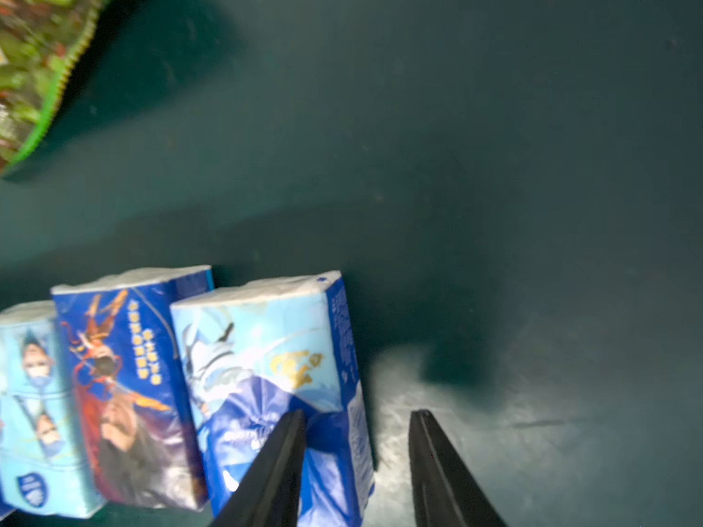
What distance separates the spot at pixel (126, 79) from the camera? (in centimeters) 12.2 cm
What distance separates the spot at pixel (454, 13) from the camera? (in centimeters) 9.5 cm
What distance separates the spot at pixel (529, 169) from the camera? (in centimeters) 9.6 cm
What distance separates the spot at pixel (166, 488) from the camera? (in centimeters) 10.4 cm
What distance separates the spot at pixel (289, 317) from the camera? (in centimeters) 8.9 cm
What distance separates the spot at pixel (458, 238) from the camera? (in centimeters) 10.3 cm
